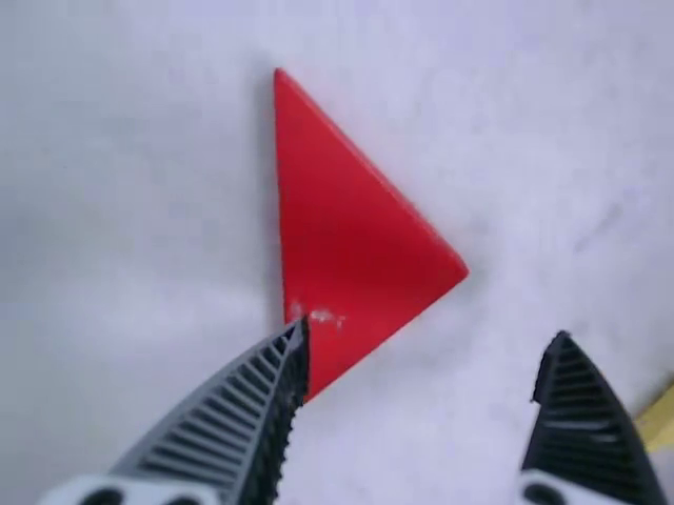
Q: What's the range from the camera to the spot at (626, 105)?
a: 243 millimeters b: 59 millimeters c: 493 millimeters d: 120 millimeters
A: d
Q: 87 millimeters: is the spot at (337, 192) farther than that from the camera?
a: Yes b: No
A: a
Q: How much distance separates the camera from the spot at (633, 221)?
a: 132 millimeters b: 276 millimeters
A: a
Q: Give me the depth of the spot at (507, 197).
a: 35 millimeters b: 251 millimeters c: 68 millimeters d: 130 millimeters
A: d
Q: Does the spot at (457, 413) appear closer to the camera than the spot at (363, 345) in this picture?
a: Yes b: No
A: b
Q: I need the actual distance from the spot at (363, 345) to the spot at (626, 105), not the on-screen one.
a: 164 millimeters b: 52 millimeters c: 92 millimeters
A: c
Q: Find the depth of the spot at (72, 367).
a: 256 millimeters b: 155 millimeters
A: b
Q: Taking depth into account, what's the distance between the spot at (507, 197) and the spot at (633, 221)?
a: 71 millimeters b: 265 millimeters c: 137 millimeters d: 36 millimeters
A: d
